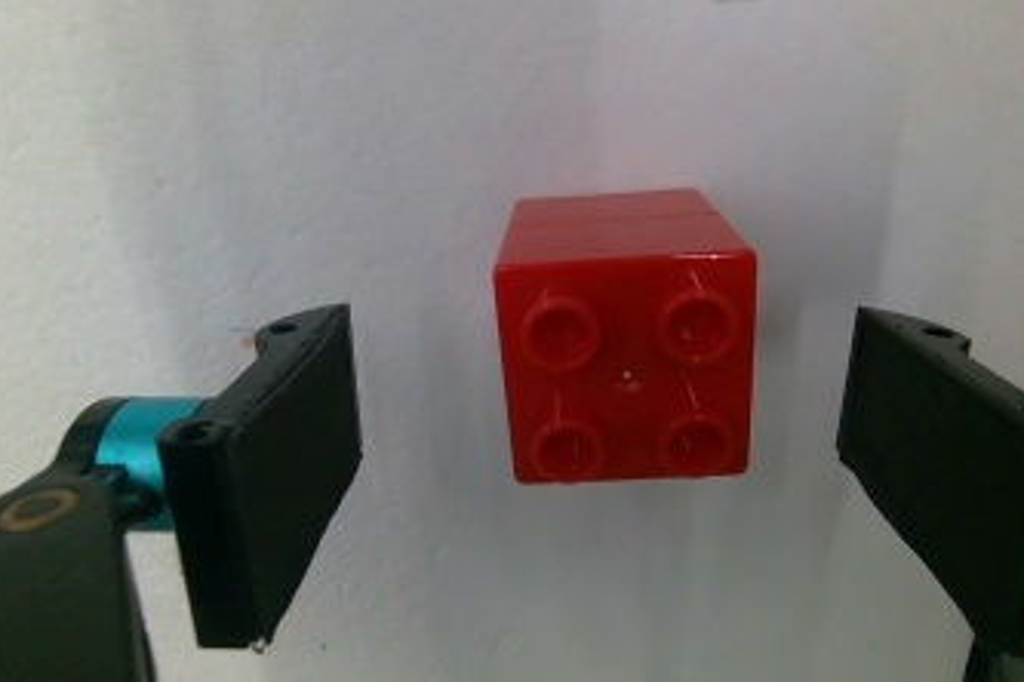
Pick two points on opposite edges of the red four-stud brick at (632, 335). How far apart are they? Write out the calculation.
Actual size ≈ 2.9 cm
Edges: (501, 340), (753, 331)
Size in the image = √((753 − 501)² + (340 − 331)²) = 252 px
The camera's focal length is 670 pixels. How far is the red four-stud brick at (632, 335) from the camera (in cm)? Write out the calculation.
Distance = focal length × actual size ÷ size in the image = 670 × 2.9 ÷ 252 = 7.7 cm
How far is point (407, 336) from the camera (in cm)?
12.8
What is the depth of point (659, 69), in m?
0.11
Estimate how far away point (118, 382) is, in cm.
13.6
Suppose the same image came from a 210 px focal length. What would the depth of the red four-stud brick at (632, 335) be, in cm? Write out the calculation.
Distance = focal length × actual size ÷ size in the image = 210 × 2.9 ÷ 252 = 2.4 cm
